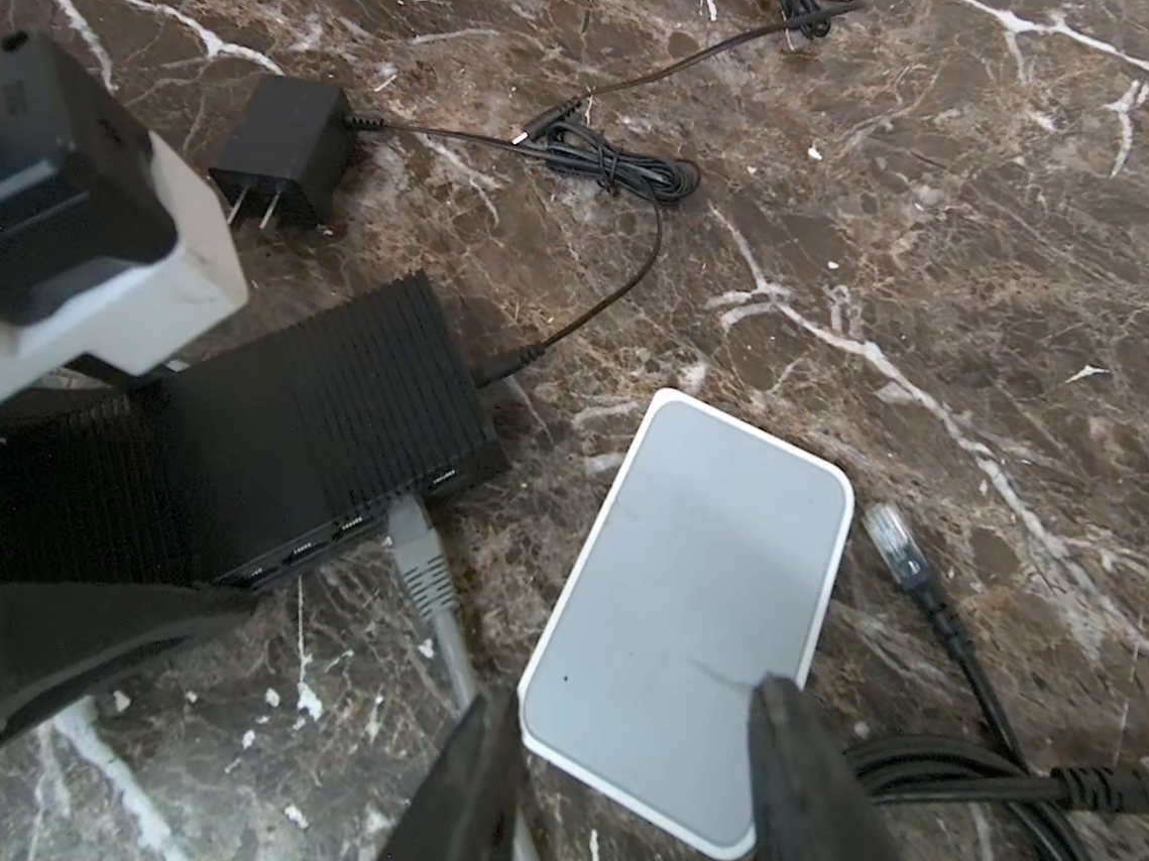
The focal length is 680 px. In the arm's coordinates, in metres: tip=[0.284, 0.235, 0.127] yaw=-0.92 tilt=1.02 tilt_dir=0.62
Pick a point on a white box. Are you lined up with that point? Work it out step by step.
White box: at (696, 570)
Where the gripper would land if lowered vertically: (613, 743)
Gap right in the image: about 0.024 m
Gap up in the image: about 0.041 m
Image right, in the arm's axes = (cos(yaw), sin(yaw)) = (cos(-0.92), sin(-0.92)) = (0.606, -0.796)
Image up, in the arm's axes = (-sin(yaw), cos(yaw)) = (0.796, 0.606)
Move = gap right * image right + gap up * image up = 0.024 * (0.606, -0.796) + 0.041 * (0.796, 0.606) = (0.047, 0.006) m
Goal = tip + move = (0.284, 0.235) + (0.047, 0.006) = (0.331, 0.241) m
Distance to move = sqrt(0.047^2 + 0.006^2) = 0.047 m
Lined up (within 0.02 m)? 0.047 >= 0.02, so no
